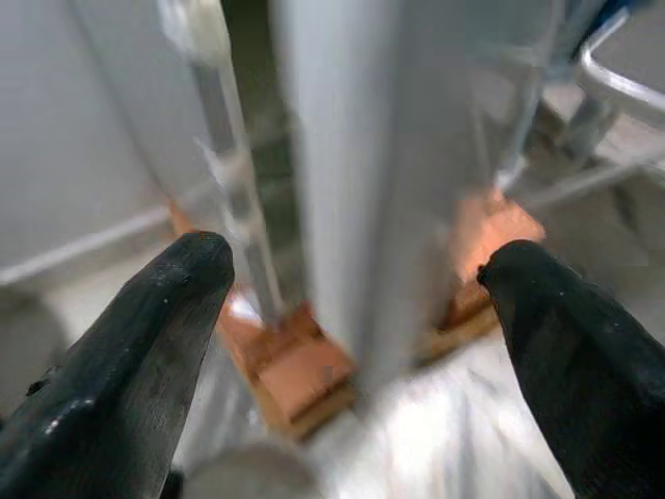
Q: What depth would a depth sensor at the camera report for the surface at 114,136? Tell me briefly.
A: Close to 81.1 cm.
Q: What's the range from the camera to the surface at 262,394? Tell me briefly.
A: Somewhere near 81.2 cm.
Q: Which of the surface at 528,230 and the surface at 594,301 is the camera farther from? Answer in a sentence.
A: The more distant is the surface at 528,230.
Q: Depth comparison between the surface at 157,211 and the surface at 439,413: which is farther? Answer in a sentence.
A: I think the surface at 157,211.
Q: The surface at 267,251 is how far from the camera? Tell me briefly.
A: Maybe 53.1 cm.
